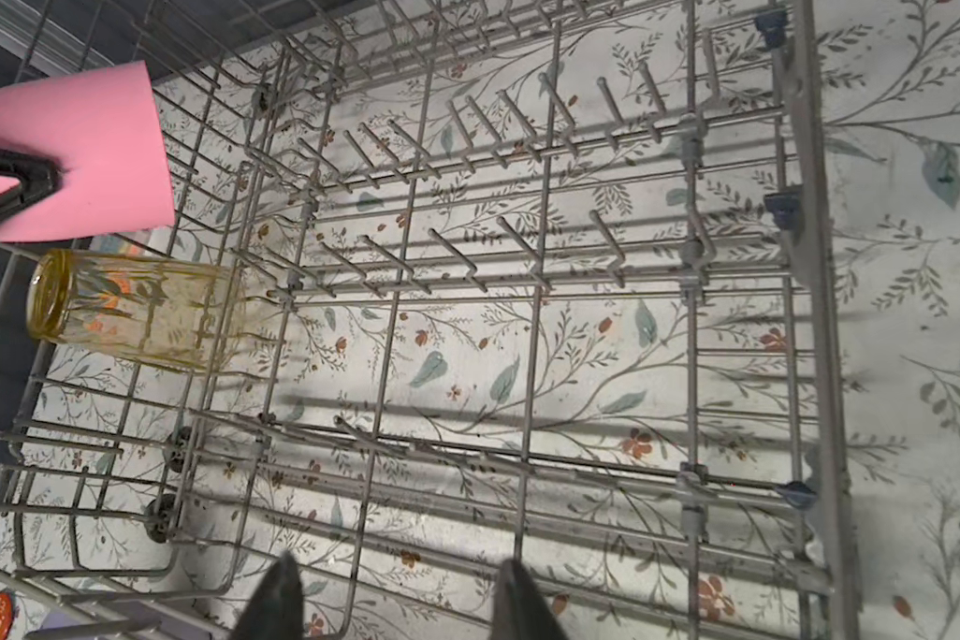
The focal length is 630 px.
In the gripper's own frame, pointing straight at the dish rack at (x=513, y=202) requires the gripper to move down.
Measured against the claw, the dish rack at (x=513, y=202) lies right.
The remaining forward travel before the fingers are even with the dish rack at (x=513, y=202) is 0.36 m.
